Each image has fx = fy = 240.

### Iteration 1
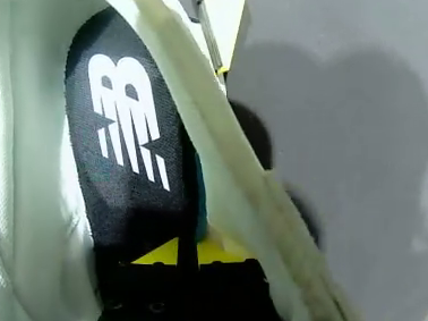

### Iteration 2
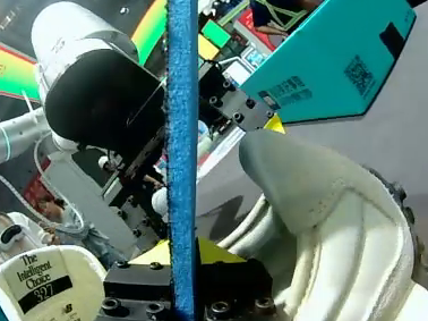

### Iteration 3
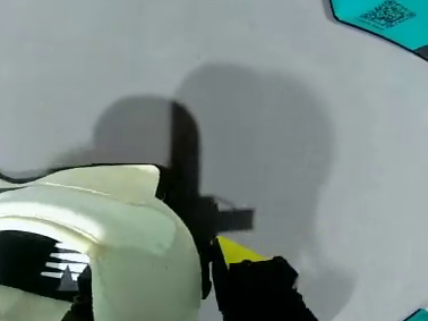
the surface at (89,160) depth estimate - 148 mm
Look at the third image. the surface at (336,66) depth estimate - 173 mm
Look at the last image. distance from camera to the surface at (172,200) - 159 mm
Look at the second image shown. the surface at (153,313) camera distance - 64 mm
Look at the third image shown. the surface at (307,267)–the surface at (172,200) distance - 129 mm
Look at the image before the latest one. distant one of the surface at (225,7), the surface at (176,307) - The surface at (225,7)
